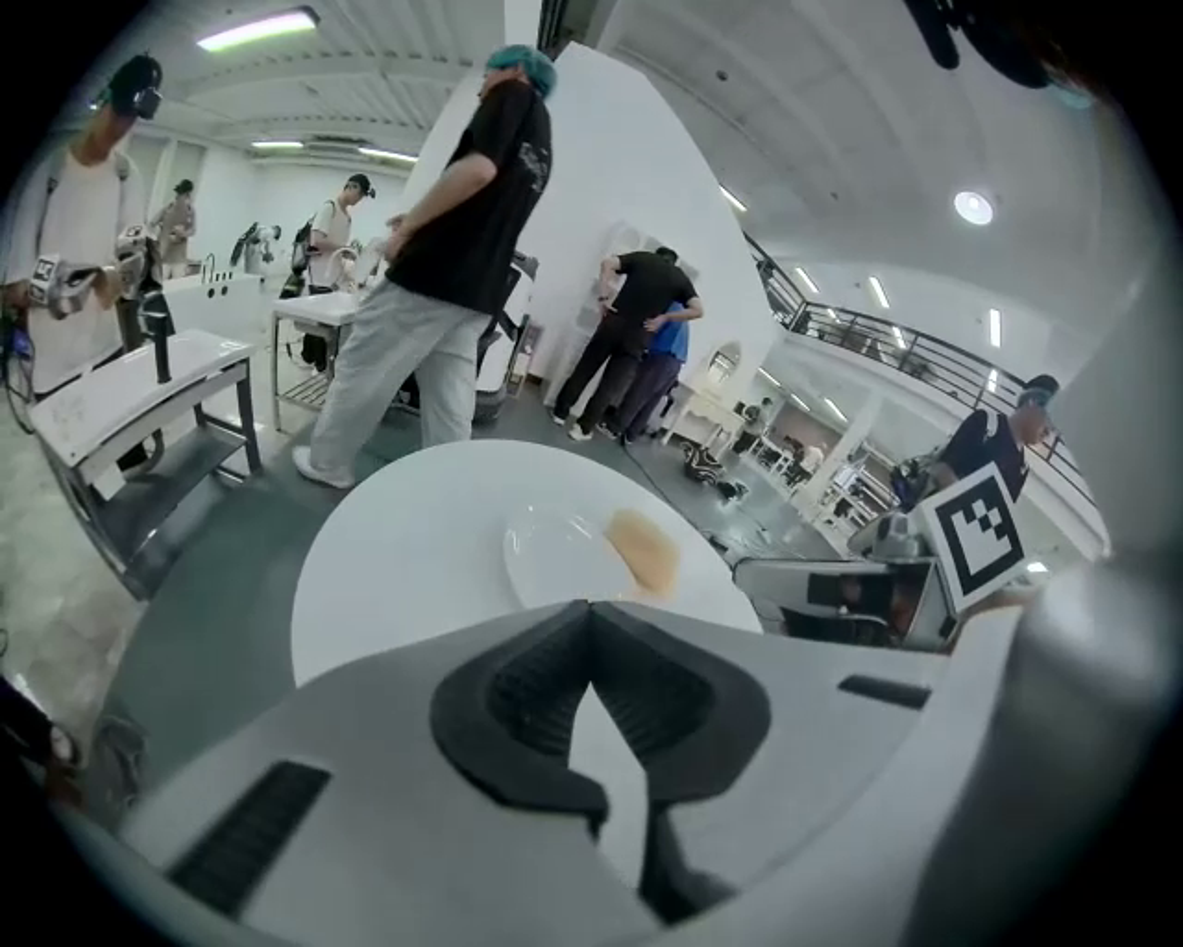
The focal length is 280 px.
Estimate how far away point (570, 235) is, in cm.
215.1
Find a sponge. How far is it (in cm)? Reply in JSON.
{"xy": [644, 552], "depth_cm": 29.8}
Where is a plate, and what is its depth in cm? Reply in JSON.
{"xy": [555, 552], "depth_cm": 29.2}
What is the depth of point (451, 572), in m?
0.220
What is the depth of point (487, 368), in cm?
151.8
